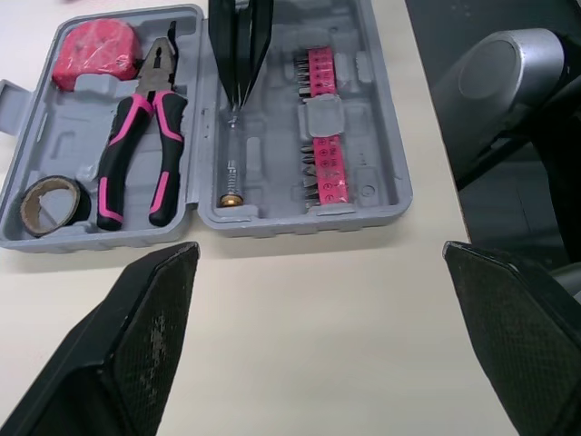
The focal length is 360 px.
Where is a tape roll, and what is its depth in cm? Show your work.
Pixel: (31, 206)
Endpoints: (20, 215), (85, 191)
Size in the image = sqrt((85 - 20)**2 + (215 - 191)**2) = 69 px
Actual size ~ 4.0 cm
Distance = focal length * actual size / size in the image = 360 * 4.0 / 69 = 20.9 cm
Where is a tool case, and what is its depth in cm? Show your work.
Pixel: (61, 129)
Endpoints: (18, 136), (393, 108)
Size in the image = sqrt((393 - 18)**2 + (136 - 108)**2) = 376 px
Actual size ~ 24.3 cm
Distance = focal length * actual size / size in the image = 360 * 24.3 / 376 = 23.3 cm
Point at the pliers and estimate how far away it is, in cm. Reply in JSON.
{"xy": [154, 95], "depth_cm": 24.8}
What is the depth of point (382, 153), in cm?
21.8
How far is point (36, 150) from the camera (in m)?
0.236
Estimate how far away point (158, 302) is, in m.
0.071
